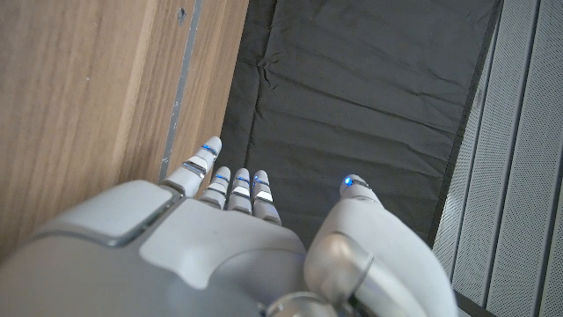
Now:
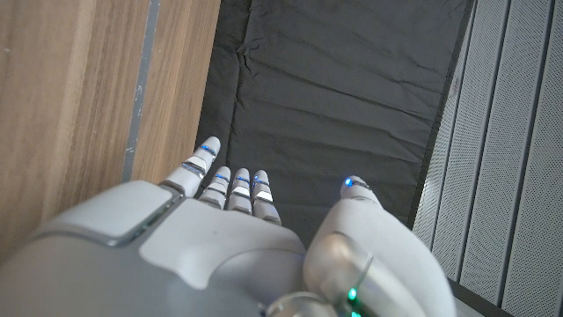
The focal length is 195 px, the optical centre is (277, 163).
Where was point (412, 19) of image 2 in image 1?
[432, 32]
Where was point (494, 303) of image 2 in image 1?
out of view
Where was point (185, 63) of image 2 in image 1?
[213, 79]
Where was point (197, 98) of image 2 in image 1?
[220, 110]
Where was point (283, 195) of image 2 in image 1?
[296, 205]
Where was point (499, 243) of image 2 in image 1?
[531, 267]
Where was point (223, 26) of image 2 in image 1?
[245, 42]
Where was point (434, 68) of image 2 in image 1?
[455, 80]
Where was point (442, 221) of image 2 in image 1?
[466, 237]
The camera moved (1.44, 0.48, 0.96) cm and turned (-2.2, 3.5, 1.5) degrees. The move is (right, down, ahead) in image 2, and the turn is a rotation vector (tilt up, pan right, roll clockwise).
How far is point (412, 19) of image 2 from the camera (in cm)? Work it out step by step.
Same point in image 1: (432, 32)
Lens distortion: small, but non-square pixels can throw off triangulation
Depth by eye ≈ 69.5 cm
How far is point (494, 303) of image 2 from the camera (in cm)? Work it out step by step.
Same point in image 1: out of view, so can't triangulate
Depth by eye ≈ 102.1 cm
